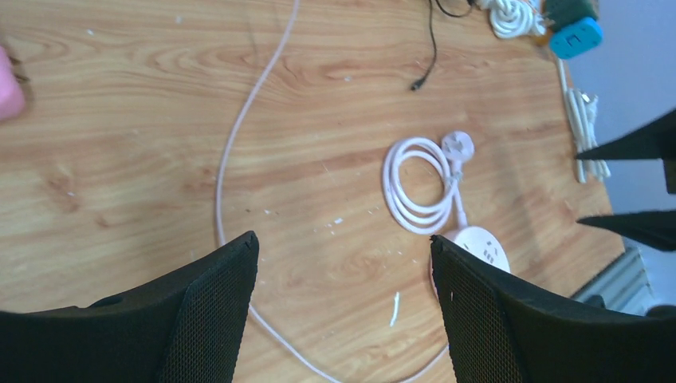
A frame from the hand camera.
For alignment with the pink charger at (17, 100), would you move the gripper left or right?
Answer:
left
Tell me how much farther the gripper must advance to line up with the pink charger at (17, 100). Give it in cm. Round it. Number only.
Answer:
9
